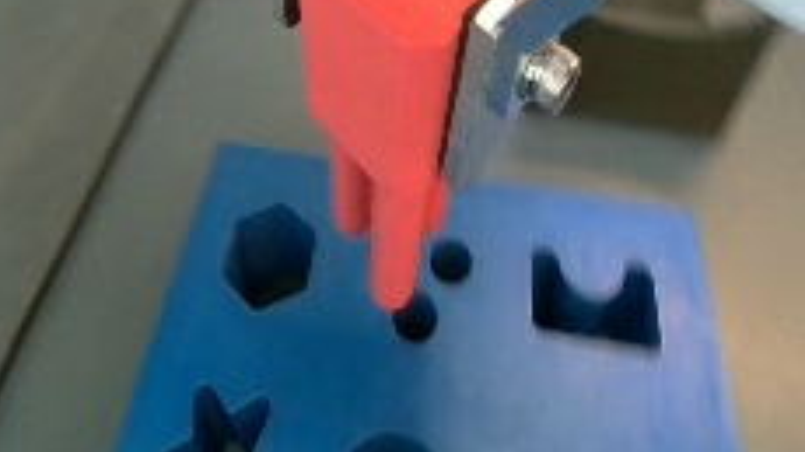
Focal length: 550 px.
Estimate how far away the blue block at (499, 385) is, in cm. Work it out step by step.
Actual size ≈ 22.8 cm
Opposite edges: (138, 385), (722, 385)
Size in the image = 722 - 138 = 584 px
Distance from the camera = focal length · actual size / size in the image = 550 · 22.8 / 584 = 21.5 cm
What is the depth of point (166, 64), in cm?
38.5
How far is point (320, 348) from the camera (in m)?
0.223
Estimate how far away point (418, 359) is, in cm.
21.9
